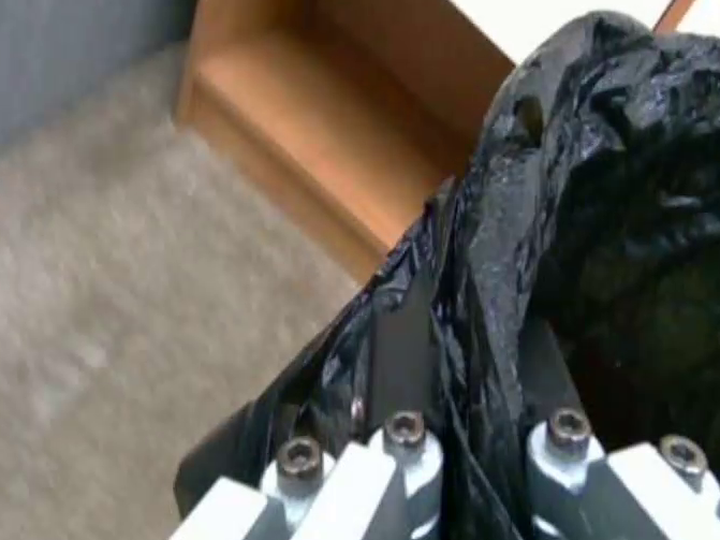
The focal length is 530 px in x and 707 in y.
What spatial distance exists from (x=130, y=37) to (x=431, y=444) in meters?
0.63

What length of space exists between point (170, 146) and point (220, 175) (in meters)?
0.06

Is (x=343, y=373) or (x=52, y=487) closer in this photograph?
(x=343, y=373)

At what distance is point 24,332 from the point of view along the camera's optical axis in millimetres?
441

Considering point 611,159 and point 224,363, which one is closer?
point 611,159

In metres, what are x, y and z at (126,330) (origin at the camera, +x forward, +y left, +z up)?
(0.482, 0.207, -0.041)

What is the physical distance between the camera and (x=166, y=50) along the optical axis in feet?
2.34

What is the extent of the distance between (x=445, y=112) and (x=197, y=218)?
43.0 cm

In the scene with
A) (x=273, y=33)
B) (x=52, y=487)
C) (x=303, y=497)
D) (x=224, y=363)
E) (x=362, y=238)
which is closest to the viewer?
(x=303, y=497)

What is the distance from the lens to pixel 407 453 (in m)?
0.09

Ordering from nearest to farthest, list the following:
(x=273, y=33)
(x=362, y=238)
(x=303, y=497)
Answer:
(x=303, y=497) → (x=362, y=238) → (x=273, y=33)

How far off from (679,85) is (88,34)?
22.12 inches

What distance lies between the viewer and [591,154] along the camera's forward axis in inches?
5.51

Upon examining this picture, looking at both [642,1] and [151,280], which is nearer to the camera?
[642,1]

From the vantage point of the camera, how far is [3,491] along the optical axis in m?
0.38

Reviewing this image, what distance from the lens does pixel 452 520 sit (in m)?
0.10

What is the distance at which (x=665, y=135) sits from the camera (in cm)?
14.8

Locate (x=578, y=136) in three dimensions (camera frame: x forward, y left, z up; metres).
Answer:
(0.139, -0.059, 0.027)

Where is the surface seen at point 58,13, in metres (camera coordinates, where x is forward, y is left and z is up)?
(0.502, 0.270, 0.173)

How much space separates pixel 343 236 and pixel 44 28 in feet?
1.07

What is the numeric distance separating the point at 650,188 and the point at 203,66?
55.8cm

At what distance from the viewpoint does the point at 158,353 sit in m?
0.48

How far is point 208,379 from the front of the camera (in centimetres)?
49.3
